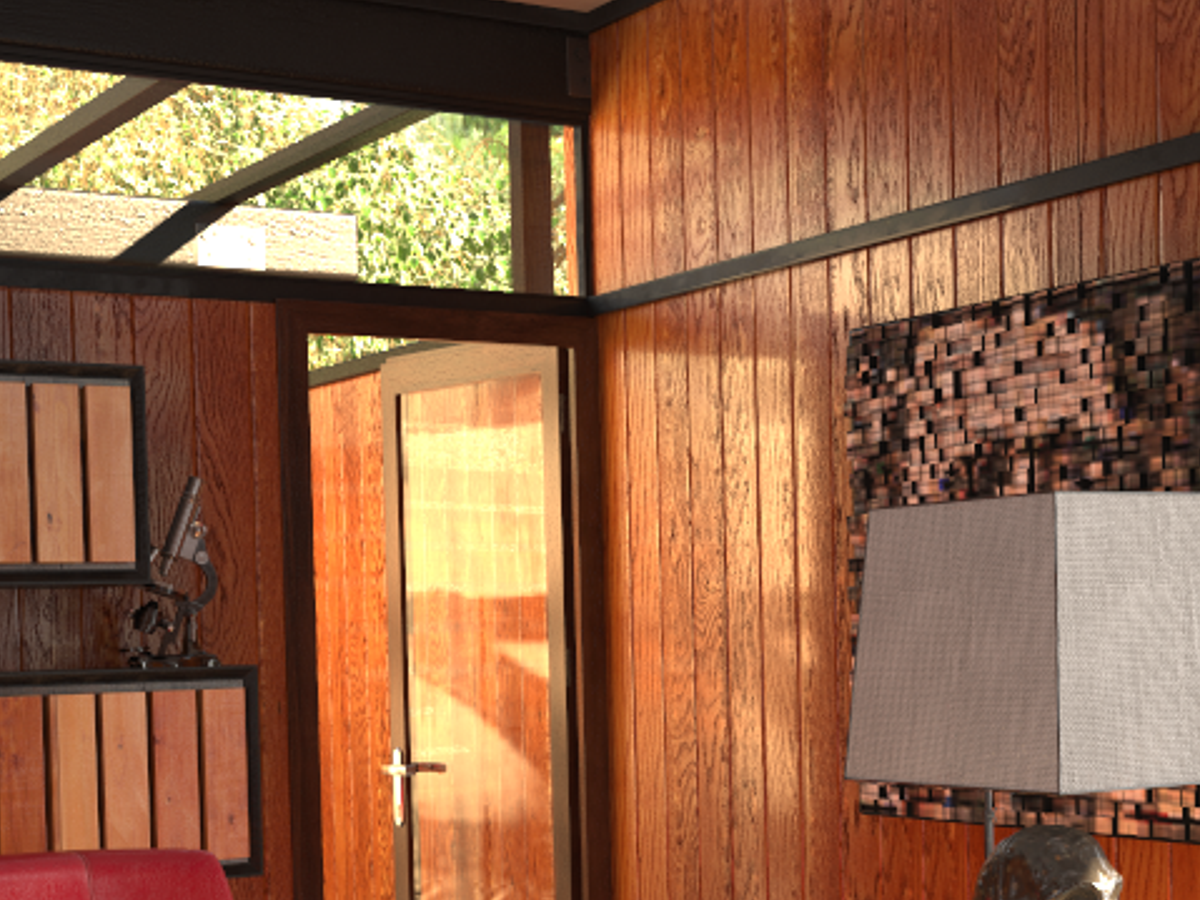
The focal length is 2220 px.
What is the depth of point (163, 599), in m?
4.031
